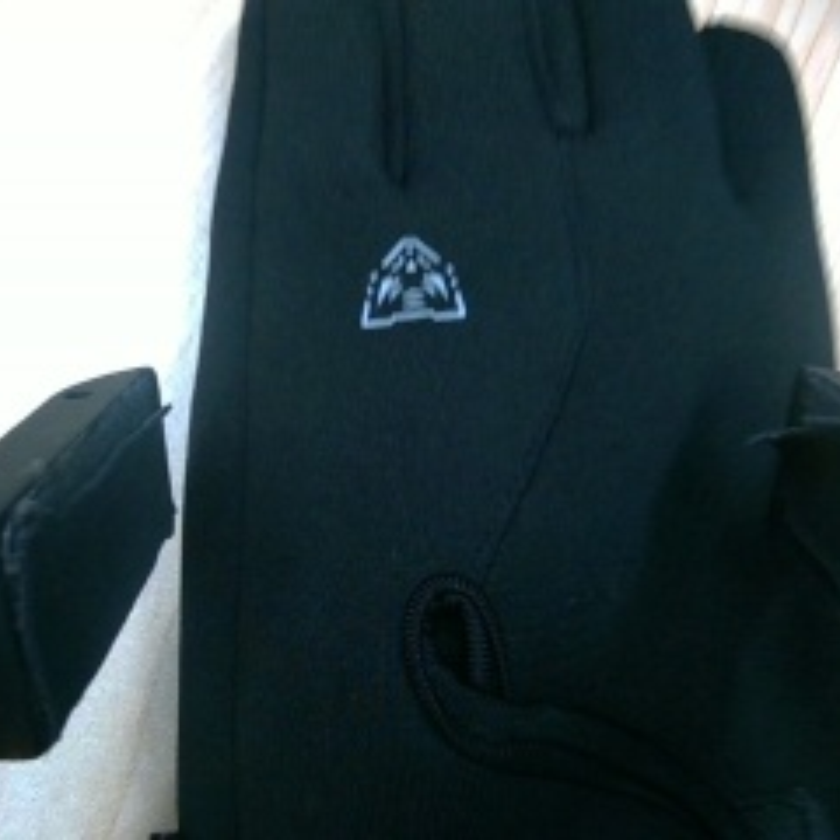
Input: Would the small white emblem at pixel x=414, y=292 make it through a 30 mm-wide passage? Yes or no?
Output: yes
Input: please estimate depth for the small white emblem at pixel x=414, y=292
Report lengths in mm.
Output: 125
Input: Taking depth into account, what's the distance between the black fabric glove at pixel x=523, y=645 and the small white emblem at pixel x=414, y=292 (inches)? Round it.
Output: 2
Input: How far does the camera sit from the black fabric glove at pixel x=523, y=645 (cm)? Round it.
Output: 11
